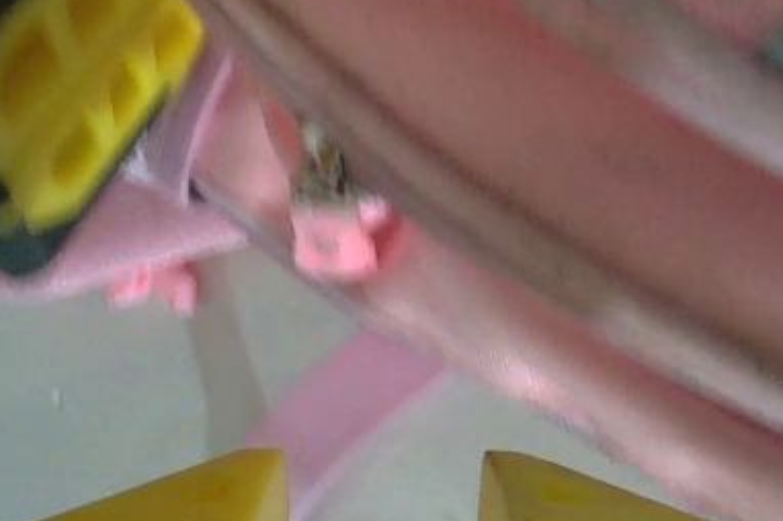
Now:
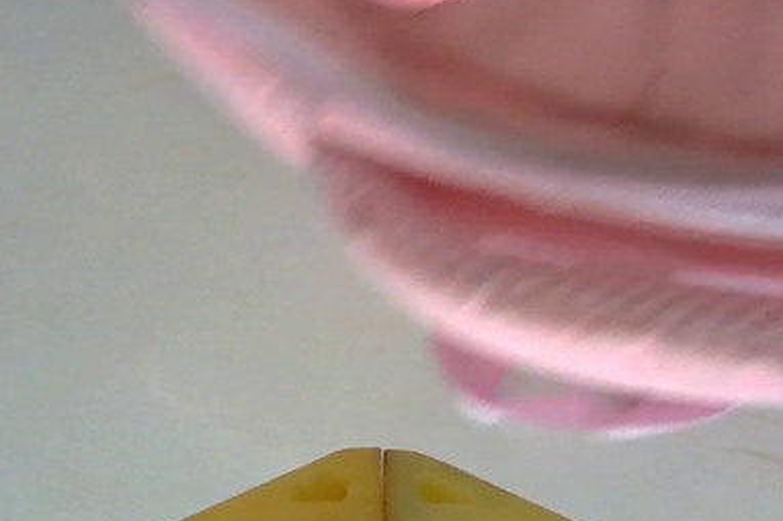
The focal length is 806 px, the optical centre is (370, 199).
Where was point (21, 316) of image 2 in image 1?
out of view
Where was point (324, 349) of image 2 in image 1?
hidden
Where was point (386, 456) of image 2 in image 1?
on the gripper
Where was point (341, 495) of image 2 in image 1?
on the gripper
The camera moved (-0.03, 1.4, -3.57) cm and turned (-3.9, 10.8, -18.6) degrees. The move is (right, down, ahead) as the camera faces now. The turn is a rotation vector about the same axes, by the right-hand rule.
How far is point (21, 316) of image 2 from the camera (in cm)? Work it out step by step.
Match in image 1: out of view, so can't triangulate
Estimated depth ≈ 25.0 cm
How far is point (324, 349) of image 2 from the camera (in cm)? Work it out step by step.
Match in image 1: hidden, so can't triangulate
Estimated depth ≈ 22.6 cm
